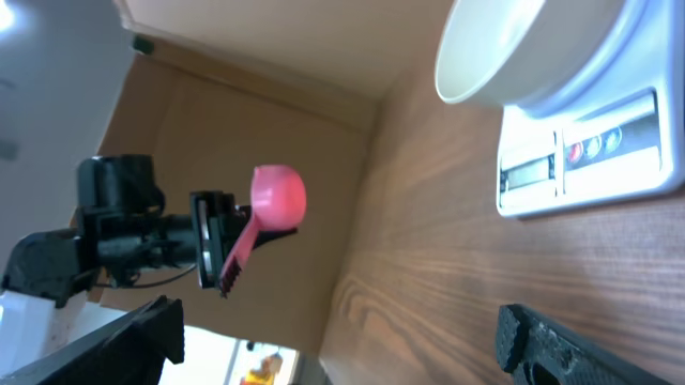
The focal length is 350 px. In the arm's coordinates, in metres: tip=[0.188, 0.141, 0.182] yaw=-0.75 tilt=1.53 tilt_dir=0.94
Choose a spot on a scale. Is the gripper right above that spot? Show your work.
Scale: at (591, 151)
Going straight down, the gripper lands: right of the picture
Offset right in the picture ≈ 0.036 m, after correcting for the viewing angle (in raw pixels, the point is left of the landing spot)
Offset up in the picture ≈ 0.159 m
Picture right, in the arm's axes = (cos(yaw), sin(yaw)) = (cos(-0.75), sin(-0.75)) = (0.732, -0.682)
Picture up, in the arm's axes = (-sin(yaw), cos(yaw)) = (0.682, 0.732)
Move = offset right × picture right + offset up × picture up = 0.036 × (0.732, -0.682) + 0.159 × (0.682, 0.732) = (0.135, 0.092) m
Goal = tip + move = (0.188, 0.141) + (0.135, 0.092) = (0.323, 0.233) m
Distance to move = √(0.135² + 0.092²) = 0.163 m
Lined up (within 0.02 m)? 0.163 ≥ 0.02, so no
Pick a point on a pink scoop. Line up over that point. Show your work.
Pink scoop: at (276, 191)
Going straight down, the gripper lands: right of the picture
Offset right in the picture ≈ -0.117 m
Offset up in the picture ≈ 0.231 m
Picture right, in the arm's axes = (cos(yaw), sin(yaw)) = (cos(-0.75), sin(-0.75)) = (0.732, -0.682)
Picture up, in the arm's axes = (-sin(yaw), cos(yaw)) = (0.682, 0.732)
Move = offset right × picture right + offset up × picture up = -0.117 × (0.732, -0.682) + 0.231 × (0.682, 0.732) = (0.072, 0.249) m
Goal = tip + move = (0.188, 0.141) + (0.072, 0.249) = (0.260, 0.390) m
Distance to move = √(0.072² + 0.249²) = 0.259 m
Lined up to begin with (within 0.02 m)? 0.259 ≥ 0.02, so no
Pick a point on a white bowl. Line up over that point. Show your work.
White bowl: at (519, 43)
Going straight down, the gripper lands: right of the picture
Offset right in the picture ≈ 0.080 m, after correcting for the viewing angle (in raw pixels, the point is left of the landing spot)
Offset up in the picture ≈ 0.173 m
Picture right, in the arm's axes = (cos(yaw), sin(yaw)) = (cos(-0.75), sin(-0.75)) = (0.732, -0.682)
Picture up, in the arm's axes = (-sin(yaw), cos(yaw)) = (0.682, 0.732)
Move = offset right × picture right + offset up × picture up = 0.080 × (0.732, -0.682) + 0.173 × (0.682, 0.732) = (0.177, 0.072) m
Goal = tip + move = (0.188, 0.141) + (0.177, 0.072) = (0.365, 0.213) m
Distance to move = √(0.177² + 0.072²) = 0.191 m
Lined up to begin with (within 0.02 m)? 0.191 ≥ 0.02, so no
